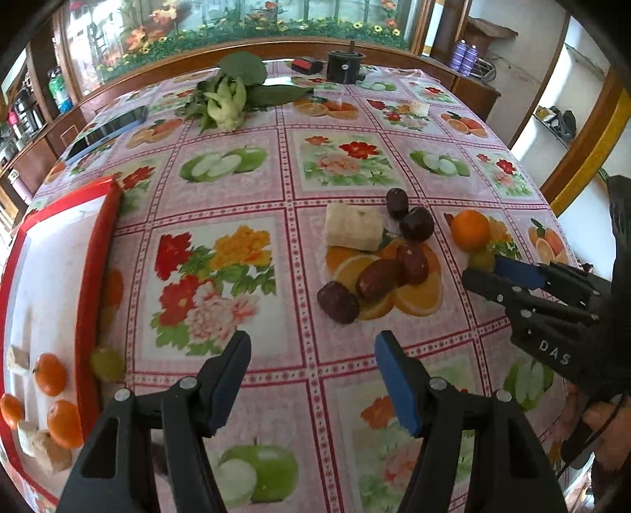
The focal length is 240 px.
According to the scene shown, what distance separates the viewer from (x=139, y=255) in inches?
6.10

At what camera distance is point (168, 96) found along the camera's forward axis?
29.8 cm

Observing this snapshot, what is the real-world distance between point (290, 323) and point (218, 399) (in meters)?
0.075

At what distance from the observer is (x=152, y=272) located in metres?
0.149

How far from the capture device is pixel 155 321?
13.3cm

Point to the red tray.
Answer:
[95, 257]

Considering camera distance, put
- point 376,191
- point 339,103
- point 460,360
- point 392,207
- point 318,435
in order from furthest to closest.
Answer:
point 339,103 > point 376,191 > point 392,207 > point 460,360 > point 318,435

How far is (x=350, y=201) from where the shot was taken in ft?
0.624

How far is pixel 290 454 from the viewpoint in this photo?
0.347 ft

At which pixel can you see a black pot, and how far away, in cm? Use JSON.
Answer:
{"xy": [345, 65], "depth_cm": 30.1}

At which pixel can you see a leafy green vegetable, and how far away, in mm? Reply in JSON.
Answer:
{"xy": [233, 99], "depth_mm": 216}

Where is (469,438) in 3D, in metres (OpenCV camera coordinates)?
(0.106, 0.113, 0.109)

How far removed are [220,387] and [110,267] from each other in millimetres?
159

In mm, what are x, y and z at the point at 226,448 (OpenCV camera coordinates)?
(-48, 100, 104)

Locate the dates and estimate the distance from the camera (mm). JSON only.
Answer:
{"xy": [375, 276], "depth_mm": 143}

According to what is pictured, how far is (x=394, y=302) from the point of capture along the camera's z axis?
6.03 inches

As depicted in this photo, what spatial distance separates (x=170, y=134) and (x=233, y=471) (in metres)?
0.346

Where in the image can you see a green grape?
[107,363]

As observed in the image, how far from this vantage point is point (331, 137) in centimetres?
23.3

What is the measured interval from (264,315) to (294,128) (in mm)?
211

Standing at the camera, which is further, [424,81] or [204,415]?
[424,81]
